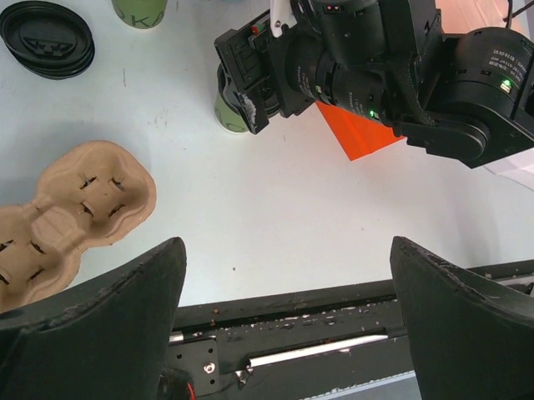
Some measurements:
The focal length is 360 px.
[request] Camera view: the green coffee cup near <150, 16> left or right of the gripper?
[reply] Left
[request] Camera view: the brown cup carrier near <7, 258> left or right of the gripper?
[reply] Left
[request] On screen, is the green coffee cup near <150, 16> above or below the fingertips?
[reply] Above
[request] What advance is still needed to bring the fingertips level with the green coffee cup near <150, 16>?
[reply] 40.1 centimeters
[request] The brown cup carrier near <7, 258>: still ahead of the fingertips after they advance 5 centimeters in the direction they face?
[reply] Yes
